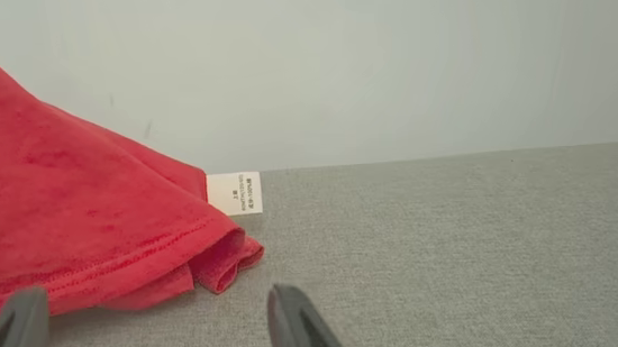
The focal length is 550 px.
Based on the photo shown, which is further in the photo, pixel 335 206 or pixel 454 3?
pixel 454 3

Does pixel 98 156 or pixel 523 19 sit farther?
pixel 523 19

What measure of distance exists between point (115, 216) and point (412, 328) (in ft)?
0.475

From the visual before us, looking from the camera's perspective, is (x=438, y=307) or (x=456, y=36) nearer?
(x=438, y=307)

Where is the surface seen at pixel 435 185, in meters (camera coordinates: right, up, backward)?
(0.084, -0.010, -0.407)

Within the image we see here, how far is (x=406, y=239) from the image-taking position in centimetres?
32.7

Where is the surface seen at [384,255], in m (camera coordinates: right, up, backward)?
(0.040, -0.044, -0.309)

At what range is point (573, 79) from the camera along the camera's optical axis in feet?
2.059

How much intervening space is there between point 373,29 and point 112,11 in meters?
0.252

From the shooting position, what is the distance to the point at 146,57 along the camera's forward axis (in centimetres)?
57.1

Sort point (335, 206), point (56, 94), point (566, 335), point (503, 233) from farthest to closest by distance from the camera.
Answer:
point (56, 94) → point (335, 206) → point (503, 233) → point (566, 335)

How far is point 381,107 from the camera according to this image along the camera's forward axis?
0.616 m

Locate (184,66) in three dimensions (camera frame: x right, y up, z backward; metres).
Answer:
(-0.125, 0.109, -0.579)

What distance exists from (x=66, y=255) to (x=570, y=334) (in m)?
0.218

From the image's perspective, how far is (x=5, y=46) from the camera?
54.8 centimetres

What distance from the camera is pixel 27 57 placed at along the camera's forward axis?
555 millimetres

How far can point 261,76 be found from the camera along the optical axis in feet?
1.939

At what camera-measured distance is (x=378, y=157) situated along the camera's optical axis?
0.633 m

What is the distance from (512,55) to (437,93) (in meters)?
0.073

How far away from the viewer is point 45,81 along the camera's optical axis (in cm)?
56.3

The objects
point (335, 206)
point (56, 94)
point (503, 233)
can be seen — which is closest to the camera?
point (503, 233)

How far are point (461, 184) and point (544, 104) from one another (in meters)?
0.267
